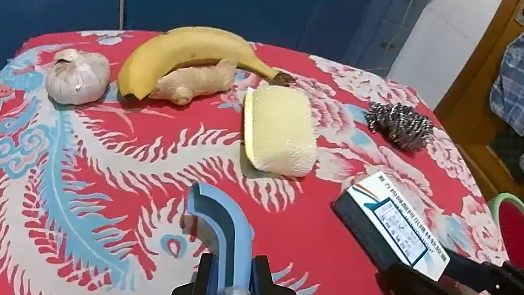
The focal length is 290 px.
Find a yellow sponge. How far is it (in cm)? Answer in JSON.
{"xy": [278, 127], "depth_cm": 19.7}
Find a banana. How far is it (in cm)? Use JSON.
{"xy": [190, 45], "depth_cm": 23.4}
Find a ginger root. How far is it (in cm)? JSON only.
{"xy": [179, 85], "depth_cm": 20.6}
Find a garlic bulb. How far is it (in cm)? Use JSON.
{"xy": [76, 77], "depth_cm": 17.5}
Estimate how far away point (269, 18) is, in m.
0.555
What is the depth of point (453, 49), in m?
0.870
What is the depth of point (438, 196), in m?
0.231
